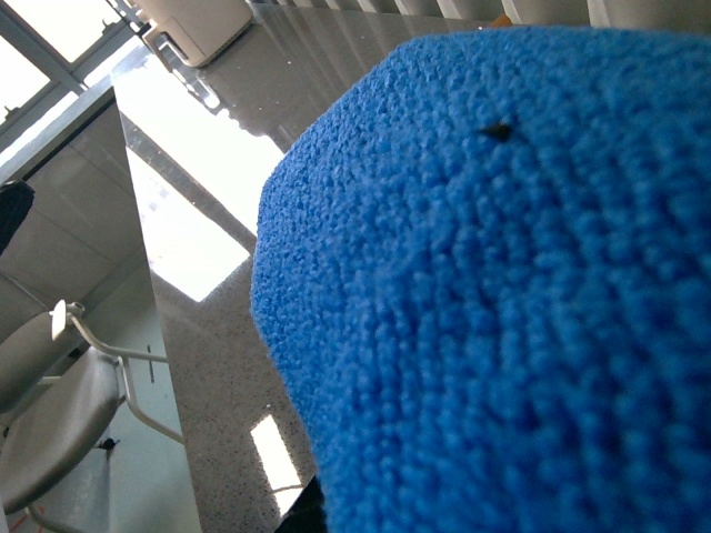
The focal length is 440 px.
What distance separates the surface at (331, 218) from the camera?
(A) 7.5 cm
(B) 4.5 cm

(A) 7.5 cm

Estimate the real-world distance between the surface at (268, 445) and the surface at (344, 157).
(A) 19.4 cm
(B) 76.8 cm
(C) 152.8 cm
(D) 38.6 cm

(D) 38.6 cm

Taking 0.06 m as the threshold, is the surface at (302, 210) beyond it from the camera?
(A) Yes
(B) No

(A) Yes

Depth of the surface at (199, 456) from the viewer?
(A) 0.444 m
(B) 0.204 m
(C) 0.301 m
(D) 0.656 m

(A) 0.444 m

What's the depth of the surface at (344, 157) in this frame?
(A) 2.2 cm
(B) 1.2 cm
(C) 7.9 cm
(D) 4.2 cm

(C) 7.9 cm

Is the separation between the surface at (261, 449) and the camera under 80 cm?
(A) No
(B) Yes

(B) Yes

